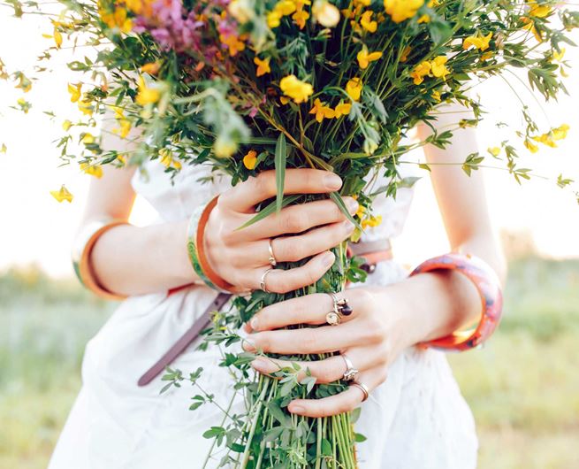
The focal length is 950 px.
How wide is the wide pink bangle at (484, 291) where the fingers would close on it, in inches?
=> 3.0 inches
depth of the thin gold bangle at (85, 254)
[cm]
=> 80.1 centimetres
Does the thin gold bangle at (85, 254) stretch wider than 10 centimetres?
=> nope
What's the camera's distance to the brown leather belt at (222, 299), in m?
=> 0.758 metres
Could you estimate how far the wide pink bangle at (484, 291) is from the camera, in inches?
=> 29.6 inches
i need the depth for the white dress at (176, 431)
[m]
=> 0.720 metres
